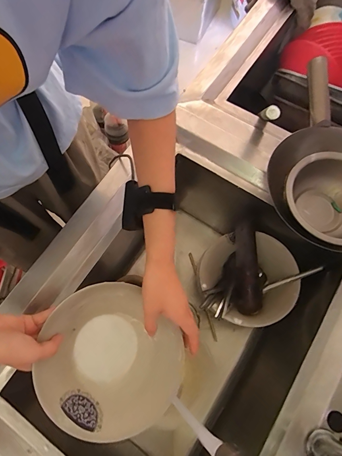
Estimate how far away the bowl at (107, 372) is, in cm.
40.5
